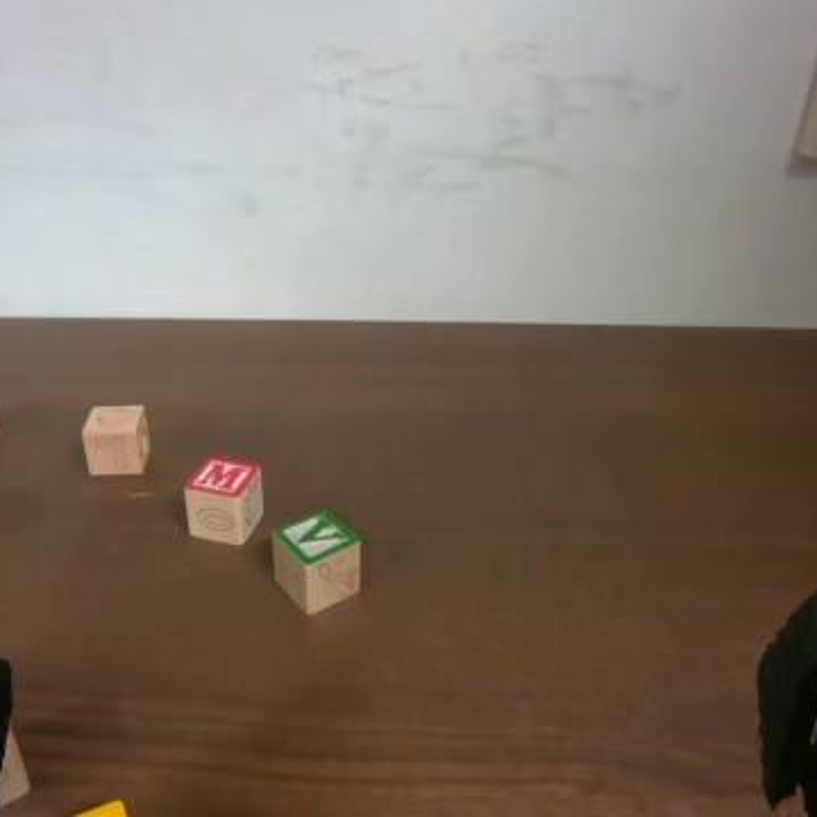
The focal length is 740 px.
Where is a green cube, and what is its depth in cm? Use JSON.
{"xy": [314, 559], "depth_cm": 32.2}
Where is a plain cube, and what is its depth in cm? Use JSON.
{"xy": [116, 439], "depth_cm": 41.4}
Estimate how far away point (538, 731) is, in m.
0.281
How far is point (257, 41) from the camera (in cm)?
52.1
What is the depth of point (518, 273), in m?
0.600
